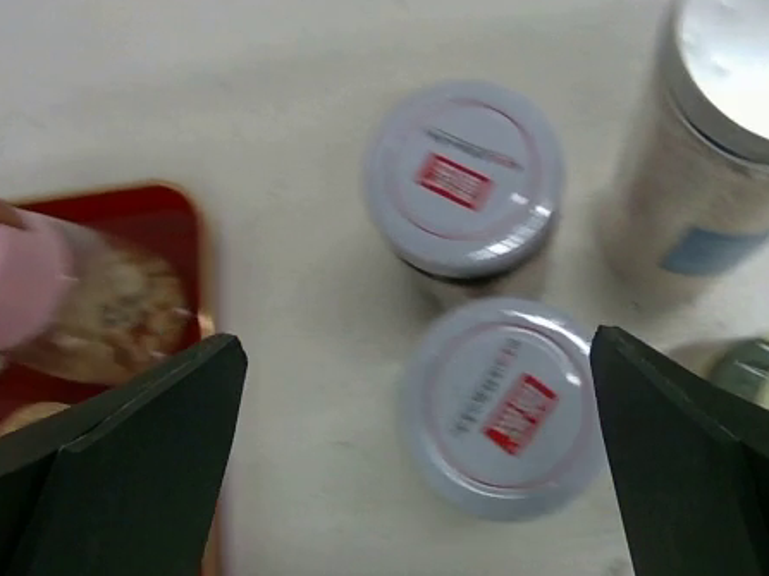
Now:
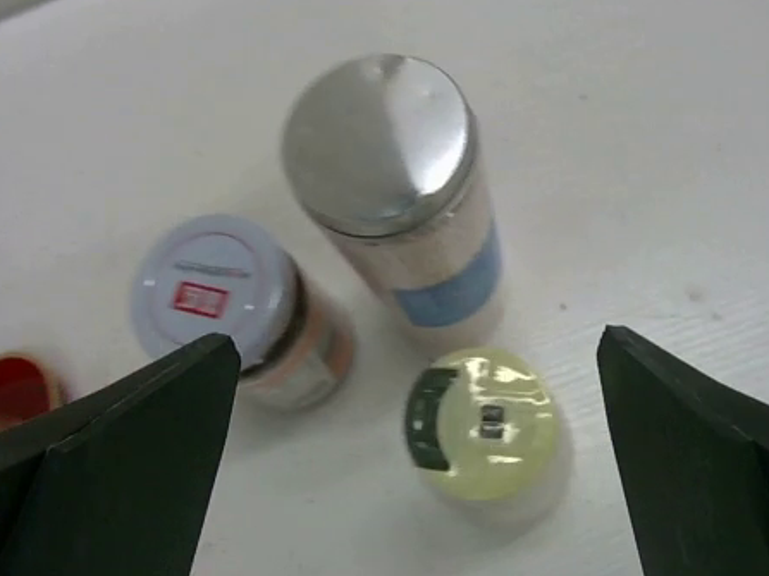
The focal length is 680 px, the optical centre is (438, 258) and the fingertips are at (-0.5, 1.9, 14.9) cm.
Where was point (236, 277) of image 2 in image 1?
[504, 166]
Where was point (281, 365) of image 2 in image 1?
[513, 274]
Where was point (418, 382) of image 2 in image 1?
[729, 349]
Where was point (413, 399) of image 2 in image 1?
[719, 366]
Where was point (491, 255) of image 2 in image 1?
out of view
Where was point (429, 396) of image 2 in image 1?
[743, 368]
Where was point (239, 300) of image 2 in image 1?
[505, 194]
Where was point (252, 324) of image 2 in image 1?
[516, 228]
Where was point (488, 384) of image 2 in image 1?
out of view
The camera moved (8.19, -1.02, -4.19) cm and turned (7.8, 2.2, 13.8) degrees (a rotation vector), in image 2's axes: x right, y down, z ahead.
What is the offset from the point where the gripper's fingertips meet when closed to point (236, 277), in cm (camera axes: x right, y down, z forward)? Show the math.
Match in image 1: (504, 166)
Lens distortion: small
With the camera's turn undone = (504, 166) rotated by (-7.8, -2.2, -13.8) degrees = (465, 249)
Parallax in x = 465 − 236 = 229 px
Pixels from centre = 465 − 438 = 27 px
Depth = (focal length × move right − pixels from centre × move ahead) ÷ parallax = (680 × 8.19 − 27 × (-4.19)) ÷ 229 = (5569.2 − (-113.13)) ÷ 229 = 5682.33 ÷ 229 = 24.8 cm
Right of the camera = (x − centre x) × depth ÷ focal length = (236 − 438) × 24.8 ÷ 680 = -7.4 cm
Down from the camera = (y − centre y) × depth ÷ focal length = (277 − 258) × 24.8 ÷ 680 = 0.7 cm
Offset = (right, down, depth) − fingertips = (-7.4, 0.7, 24.8) − (-0.5, 1.9, 14.9) = (-6.9, -1.2, 9.9) cm
Between the fingers? no
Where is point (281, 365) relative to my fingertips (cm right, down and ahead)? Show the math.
Match in image 1: (513, 274)
Lens distortion: small
With the camera's turn undone = (513, 274) rotated by (-7.8, -2.2, -13.8) degrees = (500, 351)
Parallax in x = 500 − 281 = 219 px
Pixels from centre = 500 − 438 = 62 px
Depth = (focal length × move right − pixels from centre × move ahead) ÷ parallax = (680 × 8.19 − 62 × (-4.19)) ÷ 219 = (5569.2 − (-259.78)) ÷ 219 = 5828.98 ÷ 219 = 26.6 cm
Right of the camera = (x − centre x) × depth ÷ focal length = (281 − 438) × 26.6 ÷ 680 = -6.1 cm
Down from the camera = (y − centre y) × depth ÷ focal length = (365 − 258) × 26.6 ÷ 680 = 4.2 cm
Offset = (right, down, depth) − fingertips = (-6.1, 4.2, 26.6) − (-0.5, 1.9, 14.9) = (-5.6, 2.3, 11.7) cm
Between the fingers? no
